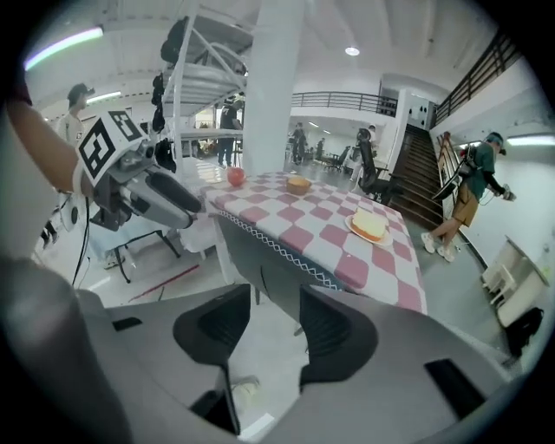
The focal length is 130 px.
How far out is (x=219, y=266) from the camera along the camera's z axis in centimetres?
105.4

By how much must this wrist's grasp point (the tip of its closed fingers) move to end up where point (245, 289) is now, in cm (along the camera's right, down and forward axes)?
(-1.8, -0.3, -1.5)

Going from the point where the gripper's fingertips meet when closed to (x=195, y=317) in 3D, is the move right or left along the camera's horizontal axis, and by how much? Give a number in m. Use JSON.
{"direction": "left", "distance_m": 0.035}

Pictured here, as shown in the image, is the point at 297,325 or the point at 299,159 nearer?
the point at 297,325

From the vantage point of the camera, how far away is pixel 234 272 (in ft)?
3.318

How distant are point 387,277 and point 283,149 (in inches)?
37.91

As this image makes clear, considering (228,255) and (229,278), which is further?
(229,278)

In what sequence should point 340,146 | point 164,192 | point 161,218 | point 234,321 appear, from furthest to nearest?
point 340,146 > point 164,192 > point 161,218 > point 234,321

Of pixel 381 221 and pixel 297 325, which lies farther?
pixel 297 325

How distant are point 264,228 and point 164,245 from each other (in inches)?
56.06

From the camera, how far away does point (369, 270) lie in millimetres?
226

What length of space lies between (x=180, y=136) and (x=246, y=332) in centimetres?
128.0

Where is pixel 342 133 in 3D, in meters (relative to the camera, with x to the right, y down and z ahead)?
(2.453, -3.392, 4.060)

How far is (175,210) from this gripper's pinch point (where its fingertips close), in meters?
0.150

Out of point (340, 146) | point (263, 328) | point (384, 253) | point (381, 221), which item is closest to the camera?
point (384, 253)

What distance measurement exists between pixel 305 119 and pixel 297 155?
1763mm

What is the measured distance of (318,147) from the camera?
4738mm

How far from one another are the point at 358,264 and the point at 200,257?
125.2cm

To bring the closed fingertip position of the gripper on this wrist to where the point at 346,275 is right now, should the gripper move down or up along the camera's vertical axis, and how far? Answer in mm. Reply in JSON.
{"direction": "down", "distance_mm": 45}

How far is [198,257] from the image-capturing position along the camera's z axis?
42.76 inches

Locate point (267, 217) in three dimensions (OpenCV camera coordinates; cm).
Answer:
(-2.9, -1.7, 35.4)

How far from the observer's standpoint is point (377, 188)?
1.476 meters

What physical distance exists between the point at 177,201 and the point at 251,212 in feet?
0.658

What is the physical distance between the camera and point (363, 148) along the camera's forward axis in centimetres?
133.0

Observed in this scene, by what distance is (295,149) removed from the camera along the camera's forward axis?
4.731 meters

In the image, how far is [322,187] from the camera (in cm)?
65.7

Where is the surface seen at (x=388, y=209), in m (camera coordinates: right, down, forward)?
(0.557, -0.071, 0.537)
